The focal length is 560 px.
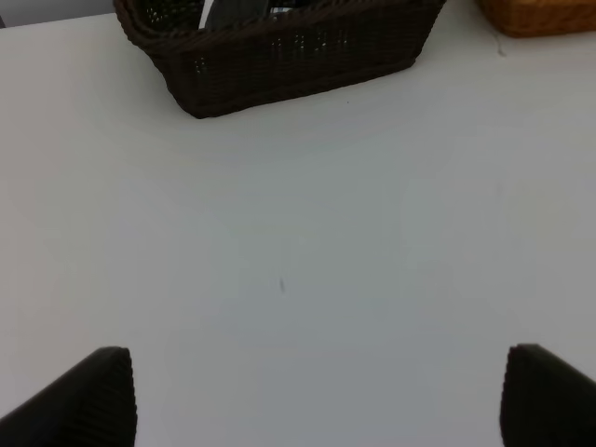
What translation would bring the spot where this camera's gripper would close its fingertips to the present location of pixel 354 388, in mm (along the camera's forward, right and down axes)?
(237, 29, 73)

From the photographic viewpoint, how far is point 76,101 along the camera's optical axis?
51.4 centimetres

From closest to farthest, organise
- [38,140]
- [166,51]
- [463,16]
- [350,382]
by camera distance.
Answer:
[350,382]
[166,51]
[38,140]
[463,16]

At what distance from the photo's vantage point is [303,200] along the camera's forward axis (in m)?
0.449

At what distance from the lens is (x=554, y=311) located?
0.392 meters

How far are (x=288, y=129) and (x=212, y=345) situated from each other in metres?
0.206

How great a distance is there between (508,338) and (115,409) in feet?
1.060

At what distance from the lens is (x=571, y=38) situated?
0.565 meters

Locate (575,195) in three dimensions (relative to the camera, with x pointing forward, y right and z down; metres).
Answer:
(0.452, 0.216, -0.025)

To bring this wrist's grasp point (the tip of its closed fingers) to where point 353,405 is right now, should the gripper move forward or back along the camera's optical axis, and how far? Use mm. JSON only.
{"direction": "forward", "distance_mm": 231}

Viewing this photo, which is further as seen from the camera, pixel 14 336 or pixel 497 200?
pixel 497 200

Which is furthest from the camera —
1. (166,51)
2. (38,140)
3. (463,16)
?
(463,16)

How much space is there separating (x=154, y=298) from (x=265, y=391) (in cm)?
10.5

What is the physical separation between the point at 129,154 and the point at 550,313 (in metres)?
0.349

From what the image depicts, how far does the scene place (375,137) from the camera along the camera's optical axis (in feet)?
1.602

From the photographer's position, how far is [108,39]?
1.855 ft

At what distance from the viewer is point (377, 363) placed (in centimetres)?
37.0

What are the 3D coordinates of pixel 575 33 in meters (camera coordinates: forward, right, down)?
(0.569, 0.273, -0.194)

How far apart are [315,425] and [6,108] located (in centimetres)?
39.0

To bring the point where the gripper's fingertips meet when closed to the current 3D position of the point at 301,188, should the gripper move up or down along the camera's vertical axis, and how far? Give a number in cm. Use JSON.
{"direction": "up", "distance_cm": 6.1}

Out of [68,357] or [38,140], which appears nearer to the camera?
[68,357]

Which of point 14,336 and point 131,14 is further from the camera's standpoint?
point 131,14

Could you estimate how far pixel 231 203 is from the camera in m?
0.448

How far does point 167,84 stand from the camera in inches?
18.75

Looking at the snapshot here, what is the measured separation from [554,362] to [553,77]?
1.614 ft

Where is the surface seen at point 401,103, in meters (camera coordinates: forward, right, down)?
(0.512, 0.089, -0.112)

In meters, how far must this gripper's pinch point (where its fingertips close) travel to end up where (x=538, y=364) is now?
0.044
